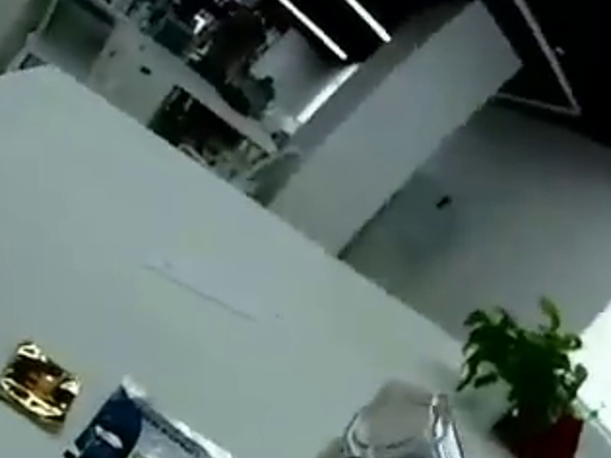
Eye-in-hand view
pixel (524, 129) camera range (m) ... 3.45
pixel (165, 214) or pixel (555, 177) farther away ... pixel (555, 177)
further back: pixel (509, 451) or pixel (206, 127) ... pixel (206, 127)
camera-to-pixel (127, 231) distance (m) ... 0.55
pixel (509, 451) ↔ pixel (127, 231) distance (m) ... 0.98
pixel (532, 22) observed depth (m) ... 2.48
